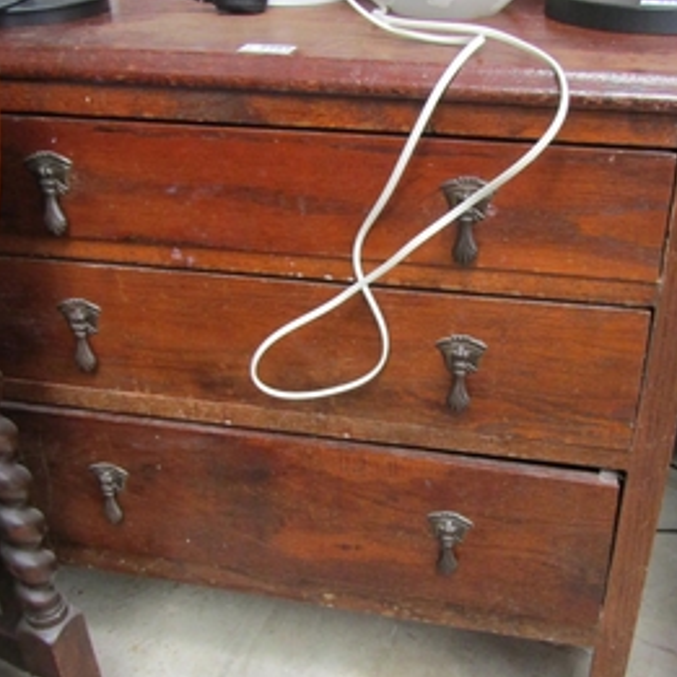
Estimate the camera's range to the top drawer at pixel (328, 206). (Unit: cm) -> 115.0 cm
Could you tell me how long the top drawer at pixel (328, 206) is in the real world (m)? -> 0.674 m
